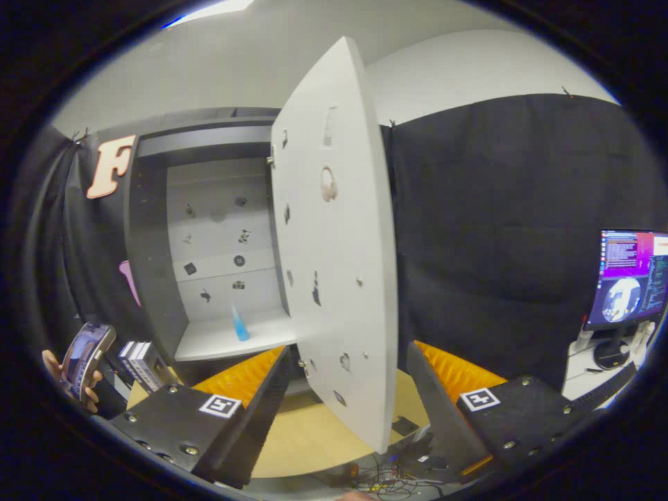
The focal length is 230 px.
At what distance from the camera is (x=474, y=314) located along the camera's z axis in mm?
967

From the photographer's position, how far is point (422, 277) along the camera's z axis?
126.1 cm

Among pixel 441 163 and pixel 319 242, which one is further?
pixel 441 163

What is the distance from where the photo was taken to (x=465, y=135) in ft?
2.83

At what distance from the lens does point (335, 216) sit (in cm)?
23.9

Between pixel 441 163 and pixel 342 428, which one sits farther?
pixel 441 163

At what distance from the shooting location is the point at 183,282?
0.63 metres

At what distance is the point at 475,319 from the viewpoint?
96.3cm

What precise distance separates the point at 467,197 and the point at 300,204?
3.122ft

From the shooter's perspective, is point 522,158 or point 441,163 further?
point 441,163

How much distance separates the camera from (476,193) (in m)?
0.90

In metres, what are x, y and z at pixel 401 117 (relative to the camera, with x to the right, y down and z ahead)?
(0.476, -1.135, 1.353)

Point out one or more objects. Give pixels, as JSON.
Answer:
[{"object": "white cabinet", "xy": [149, 264]}, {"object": "small box", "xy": [138, 358]}, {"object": "wooden tabletop", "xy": [309, 431]}, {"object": "lit monitor", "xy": [632, 278]}, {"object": "phone", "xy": [83, 358]}]

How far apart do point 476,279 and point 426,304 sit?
39.5cm

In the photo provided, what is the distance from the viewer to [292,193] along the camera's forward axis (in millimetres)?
368

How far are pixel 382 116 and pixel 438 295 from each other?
1.60 meters

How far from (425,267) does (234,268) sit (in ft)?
3.30

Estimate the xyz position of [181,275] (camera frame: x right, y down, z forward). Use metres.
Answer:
(-0.509, 0.087, 0.632)
